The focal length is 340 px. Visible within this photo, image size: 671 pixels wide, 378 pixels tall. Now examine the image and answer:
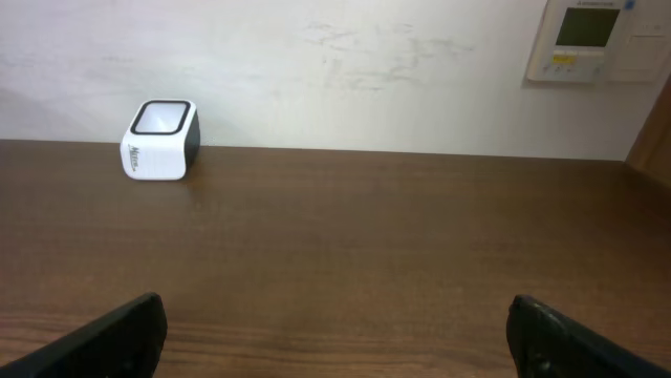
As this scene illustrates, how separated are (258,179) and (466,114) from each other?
37.8 centimetres

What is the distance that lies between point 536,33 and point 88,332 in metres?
0.658

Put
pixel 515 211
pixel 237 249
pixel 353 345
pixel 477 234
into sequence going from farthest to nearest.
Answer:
pixel 515 211, pixel 477 234, pixel 237 249, pixel 353 345

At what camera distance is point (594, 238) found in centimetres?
42.6

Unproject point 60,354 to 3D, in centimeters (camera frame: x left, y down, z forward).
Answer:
(5.0, 3.1, 6.2)

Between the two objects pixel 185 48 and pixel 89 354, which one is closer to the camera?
pixel 89 354

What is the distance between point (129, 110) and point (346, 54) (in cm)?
39.3

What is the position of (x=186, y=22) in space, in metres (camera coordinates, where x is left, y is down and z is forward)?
(0.229, -0.258, 0.528)

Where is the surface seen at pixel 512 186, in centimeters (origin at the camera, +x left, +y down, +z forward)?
(-28.7, -0.2, 54.0)

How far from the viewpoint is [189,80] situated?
1.877ft

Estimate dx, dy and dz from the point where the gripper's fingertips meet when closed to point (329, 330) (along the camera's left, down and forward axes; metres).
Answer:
(0.002, 0.087, 0.196)

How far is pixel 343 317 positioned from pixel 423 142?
413 millimetres

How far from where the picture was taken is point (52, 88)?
1.895 feet

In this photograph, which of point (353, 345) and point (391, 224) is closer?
point (353, 345)

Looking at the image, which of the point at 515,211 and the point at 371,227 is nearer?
the point at 371,227

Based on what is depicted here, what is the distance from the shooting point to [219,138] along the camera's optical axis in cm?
62.5

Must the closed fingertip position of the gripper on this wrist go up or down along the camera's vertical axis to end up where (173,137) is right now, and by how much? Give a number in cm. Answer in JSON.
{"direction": "up", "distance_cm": 10.8}

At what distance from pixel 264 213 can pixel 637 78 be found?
653 mm

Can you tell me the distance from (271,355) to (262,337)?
0.73 inches

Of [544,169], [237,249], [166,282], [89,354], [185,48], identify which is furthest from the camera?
[544,169]

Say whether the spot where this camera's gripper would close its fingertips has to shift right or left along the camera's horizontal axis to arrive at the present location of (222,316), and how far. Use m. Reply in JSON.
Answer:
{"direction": "left", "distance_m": 0.096}

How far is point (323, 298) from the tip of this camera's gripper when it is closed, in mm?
238

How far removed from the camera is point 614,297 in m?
0.339

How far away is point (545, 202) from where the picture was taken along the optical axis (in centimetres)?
50.2

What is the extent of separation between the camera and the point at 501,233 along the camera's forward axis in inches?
16.82

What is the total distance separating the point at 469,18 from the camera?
524 millimetres

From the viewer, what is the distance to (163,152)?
1.594 feet
